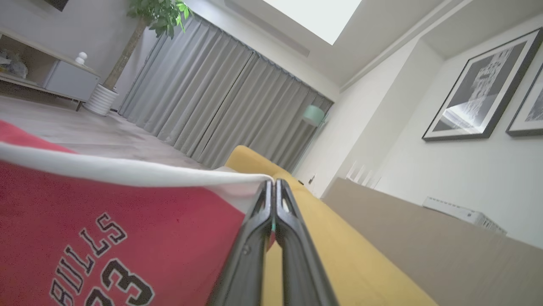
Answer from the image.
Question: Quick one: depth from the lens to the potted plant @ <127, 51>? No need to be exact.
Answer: 2.7 m

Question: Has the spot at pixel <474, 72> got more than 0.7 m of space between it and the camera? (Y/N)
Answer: Y

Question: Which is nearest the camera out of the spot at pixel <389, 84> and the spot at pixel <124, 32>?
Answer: The spot at pixel <389, 84>

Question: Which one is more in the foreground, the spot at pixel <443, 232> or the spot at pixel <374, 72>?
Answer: The spot at pixel <443, 232>

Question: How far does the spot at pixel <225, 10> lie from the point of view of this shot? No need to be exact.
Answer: 3.3 m

